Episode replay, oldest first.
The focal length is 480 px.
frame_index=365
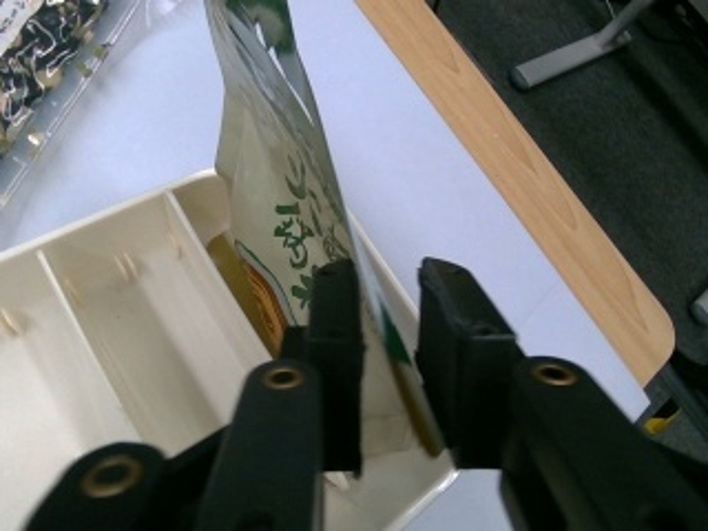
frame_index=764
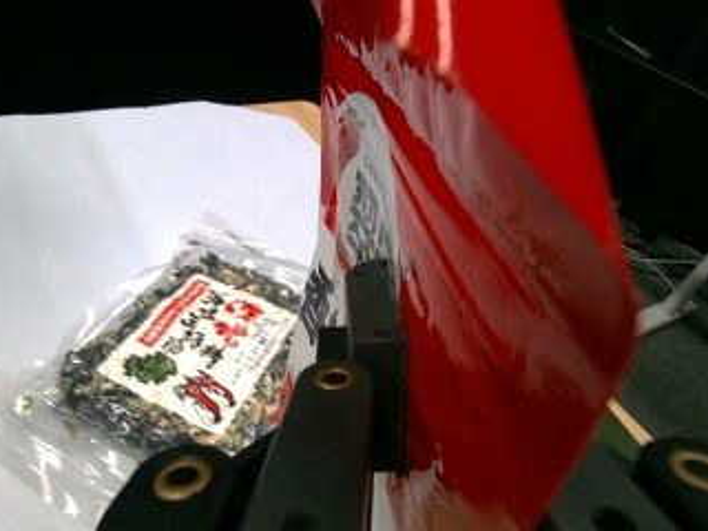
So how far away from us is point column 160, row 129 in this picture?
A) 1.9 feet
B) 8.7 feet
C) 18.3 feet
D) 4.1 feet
A) 1.9 feet
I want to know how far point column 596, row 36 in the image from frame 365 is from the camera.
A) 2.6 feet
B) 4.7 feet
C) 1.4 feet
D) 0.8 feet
B) 4.7 feet
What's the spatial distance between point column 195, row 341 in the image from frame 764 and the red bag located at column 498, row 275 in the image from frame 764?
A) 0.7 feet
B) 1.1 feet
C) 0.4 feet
B) 1.1 feet
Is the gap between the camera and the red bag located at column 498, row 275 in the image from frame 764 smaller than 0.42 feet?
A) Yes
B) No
A) Yes
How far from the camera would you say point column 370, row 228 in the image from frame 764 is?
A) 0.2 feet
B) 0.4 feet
B) 0.4 feet
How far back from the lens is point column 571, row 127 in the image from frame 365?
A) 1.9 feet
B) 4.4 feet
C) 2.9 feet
B) 4.4 feet
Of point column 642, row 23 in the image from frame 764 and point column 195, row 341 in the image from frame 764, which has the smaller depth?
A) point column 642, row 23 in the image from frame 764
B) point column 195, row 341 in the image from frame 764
B) point column 195, row 341 in the image from frame 764
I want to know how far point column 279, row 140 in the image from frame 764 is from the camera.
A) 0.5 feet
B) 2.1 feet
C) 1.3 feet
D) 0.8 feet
B) 2.1 feet
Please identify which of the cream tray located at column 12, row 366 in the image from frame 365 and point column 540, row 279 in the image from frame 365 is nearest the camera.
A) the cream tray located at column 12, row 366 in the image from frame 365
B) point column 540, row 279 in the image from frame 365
A) the cream tray located at column 12, row 366 in the image from frame 365
